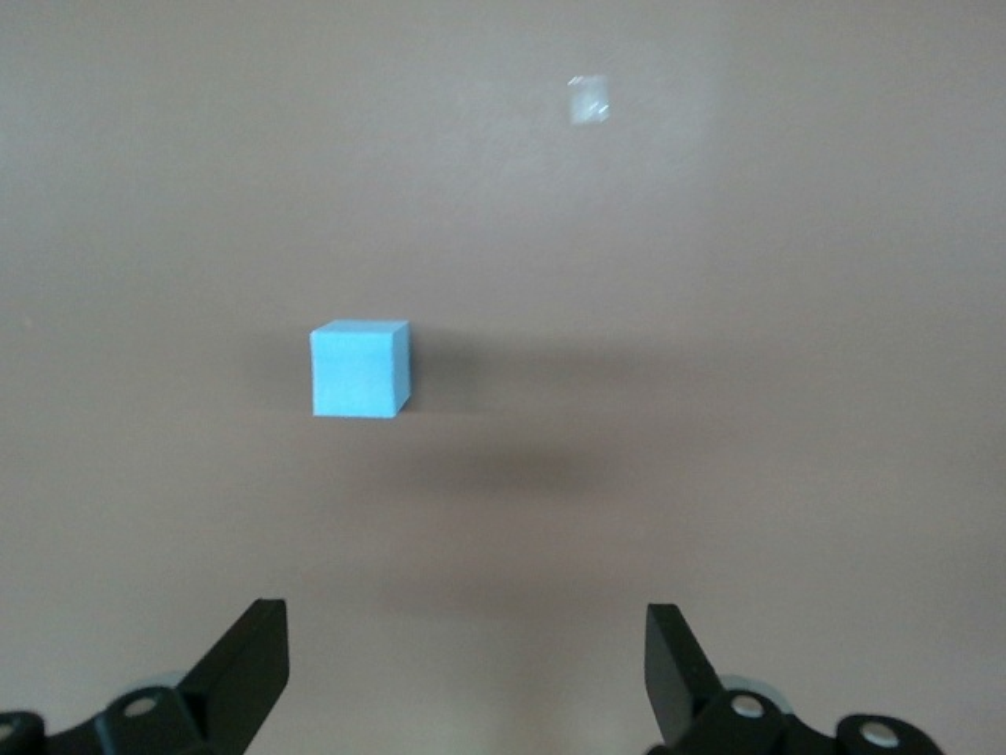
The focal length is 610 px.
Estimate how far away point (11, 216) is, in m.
0.462
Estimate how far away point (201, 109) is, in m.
0.438
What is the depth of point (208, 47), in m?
0.426
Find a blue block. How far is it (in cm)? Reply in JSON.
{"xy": [357, 354], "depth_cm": 41.4}
